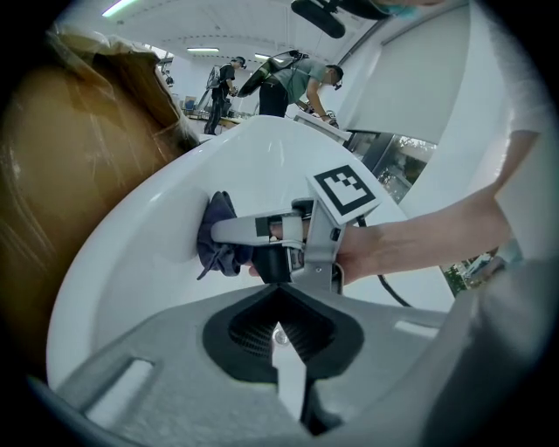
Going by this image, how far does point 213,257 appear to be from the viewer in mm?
142

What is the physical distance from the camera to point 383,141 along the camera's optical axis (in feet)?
3.002

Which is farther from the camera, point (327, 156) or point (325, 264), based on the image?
point (327, 156)

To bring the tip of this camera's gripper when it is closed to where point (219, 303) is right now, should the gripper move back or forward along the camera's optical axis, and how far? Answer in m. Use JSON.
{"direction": "back", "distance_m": 0.038}

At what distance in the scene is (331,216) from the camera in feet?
0.385

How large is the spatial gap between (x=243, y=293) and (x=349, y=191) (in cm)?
13.4

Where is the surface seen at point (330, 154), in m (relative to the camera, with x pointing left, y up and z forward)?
(-0.334, 0.446, 0.785)

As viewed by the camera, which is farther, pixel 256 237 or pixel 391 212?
pixel 391 212

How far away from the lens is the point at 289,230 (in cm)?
13.4

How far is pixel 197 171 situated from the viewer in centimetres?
13.9

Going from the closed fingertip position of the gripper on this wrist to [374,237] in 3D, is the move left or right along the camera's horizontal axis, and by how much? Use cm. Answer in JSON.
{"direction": "right", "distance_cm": 10.4}

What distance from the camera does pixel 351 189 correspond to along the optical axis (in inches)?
4.91

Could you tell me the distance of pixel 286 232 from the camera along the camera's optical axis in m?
0.134

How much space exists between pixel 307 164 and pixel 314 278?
0.817 meters

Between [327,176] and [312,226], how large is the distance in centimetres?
5.6

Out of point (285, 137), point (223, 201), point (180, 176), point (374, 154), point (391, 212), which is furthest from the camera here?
point (374, 154)

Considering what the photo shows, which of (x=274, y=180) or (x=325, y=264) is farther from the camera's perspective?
(x=274, y=180)

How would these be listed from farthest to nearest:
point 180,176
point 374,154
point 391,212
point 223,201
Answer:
point 374,154, point 391,212, point 223,201, point 180,176

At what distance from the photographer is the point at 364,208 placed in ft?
0.386

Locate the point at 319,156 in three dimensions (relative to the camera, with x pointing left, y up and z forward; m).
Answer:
(-0.258, 0.426, 0.797)

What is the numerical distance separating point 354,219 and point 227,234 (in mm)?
132

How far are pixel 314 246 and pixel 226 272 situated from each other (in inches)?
4.05

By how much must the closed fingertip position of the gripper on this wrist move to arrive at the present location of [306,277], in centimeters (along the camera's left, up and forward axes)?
(-1.8, -0.3, 1.6)

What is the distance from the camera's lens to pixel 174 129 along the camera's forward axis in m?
0.129

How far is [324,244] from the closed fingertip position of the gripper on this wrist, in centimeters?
4.8

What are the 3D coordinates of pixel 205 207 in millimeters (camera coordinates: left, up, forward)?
(100, 19, 162)

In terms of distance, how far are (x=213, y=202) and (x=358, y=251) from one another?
188mm
